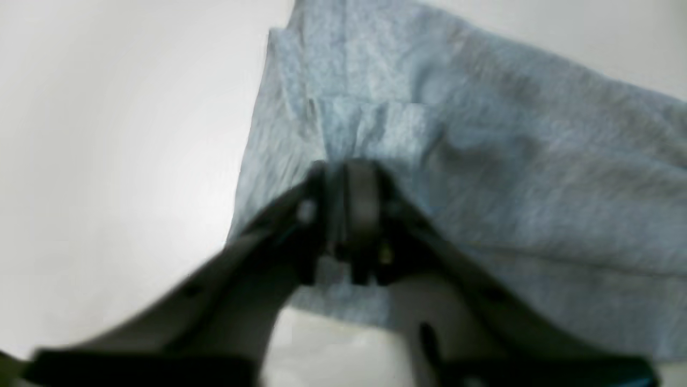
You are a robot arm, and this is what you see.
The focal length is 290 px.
The z-distance from the camera to the T-shirt at pixel (483,162) is 156 millimetres.
The z-distance from the camera to the spot at pixel (390,370) is 183 millimetres.
The z-distance from the camera to the spot at pixel (676,307) is 158 millimetres.
The z-distance from the camera to the spot at pixel (282,332) is 179 millimetres.
The z-distance from the camera to the spot at pixel (647,304) is 160 millimetres.
